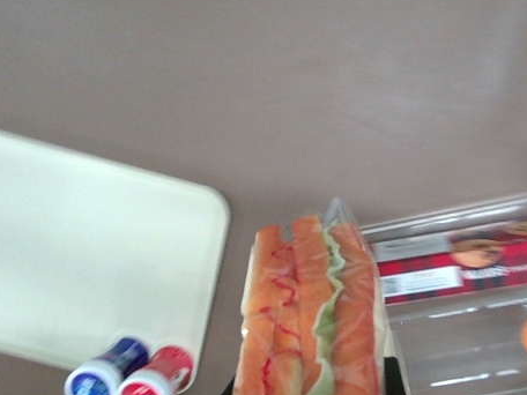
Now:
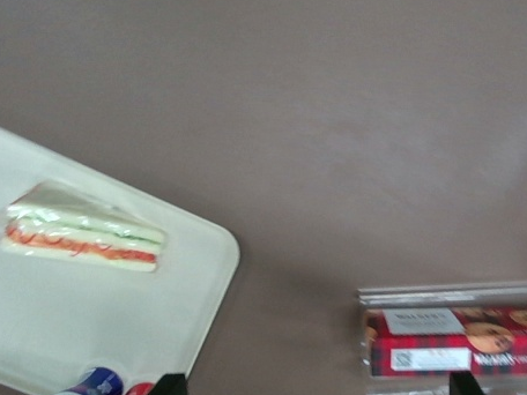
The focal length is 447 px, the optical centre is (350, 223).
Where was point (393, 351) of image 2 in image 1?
[381, 279]
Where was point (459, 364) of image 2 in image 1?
[447, 283]
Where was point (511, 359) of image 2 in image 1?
[503, 271]
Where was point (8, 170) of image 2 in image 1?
[7, 168]
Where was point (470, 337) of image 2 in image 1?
[456, 254]
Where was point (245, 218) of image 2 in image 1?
[228, 176]
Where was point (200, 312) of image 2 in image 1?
[204, 273]
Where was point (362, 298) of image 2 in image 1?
hidden
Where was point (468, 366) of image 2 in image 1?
[458, 284]
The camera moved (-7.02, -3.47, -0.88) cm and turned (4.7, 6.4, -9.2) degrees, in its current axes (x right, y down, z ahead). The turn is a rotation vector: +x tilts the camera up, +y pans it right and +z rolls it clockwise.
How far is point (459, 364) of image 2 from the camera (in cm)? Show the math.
Same point in image 1: (447, 283)
Lens distortion: small
Without the rotation = (447, 283) rotated by (-4.7, -6.4, 9.2) degrees = (383, 330)
Disparity in x = 383 - 459 = -76 px
Pixels from centre = 383 - 350 = 33 px
Depth = (focal length * move right - pixels from centre * move ahead) / disparity = (447 * (-7.02) - 33 * (-0.88)) / (-76) = (-3137.94 - (-29.04)) / (-76) = -3108.9 / (-76) = 40.9 cm
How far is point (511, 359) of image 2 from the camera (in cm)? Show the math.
Same point in image 1: (503, 271)
Lens distortion: small
Without the rotation = (503, 271) rotated by (-4.7, -6.4, 9.2) degrees = (439, 326)
Disparity in x = 439 - 511 = -72 px
Pixels from centre = 439 - 350 = 89 px
Depth = (focal length * move right - pixels from centre * move ahead) / disparity = (447 * (-7.02) - 89 * (-0.88)) / (-72) = (-3137.94 - (-78.32)) / (-72) = -3059.62 / (-72) = 42.5 cm
